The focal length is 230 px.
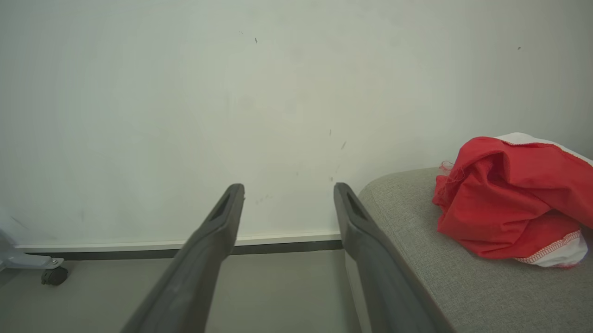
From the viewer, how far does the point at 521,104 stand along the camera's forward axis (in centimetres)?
49.8

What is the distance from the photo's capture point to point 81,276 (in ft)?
2.261

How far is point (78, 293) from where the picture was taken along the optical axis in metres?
0.635

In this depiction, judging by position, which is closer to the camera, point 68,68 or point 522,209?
point 522,209

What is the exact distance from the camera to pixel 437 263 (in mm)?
254

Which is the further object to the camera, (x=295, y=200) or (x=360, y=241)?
(x=295, y=200)

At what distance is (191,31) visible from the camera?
1.455 feet

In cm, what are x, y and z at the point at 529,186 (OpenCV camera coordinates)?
(22.5, 0.1, 20.4)

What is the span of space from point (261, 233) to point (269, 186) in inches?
6.64

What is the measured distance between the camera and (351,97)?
50.3 cm

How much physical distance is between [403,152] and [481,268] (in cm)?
38.2

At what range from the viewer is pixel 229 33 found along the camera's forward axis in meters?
0.446

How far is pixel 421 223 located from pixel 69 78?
0.782m

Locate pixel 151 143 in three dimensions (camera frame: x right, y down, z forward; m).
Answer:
(-0.371, -0.106, 0.557)

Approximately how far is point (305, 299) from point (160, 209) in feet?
1.607

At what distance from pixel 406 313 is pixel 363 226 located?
0.102ft

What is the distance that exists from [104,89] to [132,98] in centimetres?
6.5

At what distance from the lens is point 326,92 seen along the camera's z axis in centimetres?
49.8

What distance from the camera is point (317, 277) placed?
25.16 inches

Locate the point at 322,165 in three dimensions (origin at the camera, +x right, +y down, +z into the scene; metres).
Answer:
(0.067, -0.052, 0.581)

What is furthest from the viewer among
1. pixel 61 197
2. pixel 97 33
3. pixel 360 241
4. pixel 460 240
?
pixel 61 197

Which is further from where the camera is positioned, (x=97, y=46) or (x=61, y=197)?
(x=61, y=197)

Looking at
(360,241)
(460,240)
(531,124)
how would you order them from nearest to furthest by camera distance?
(360,241) → (460,240) → (531,124)
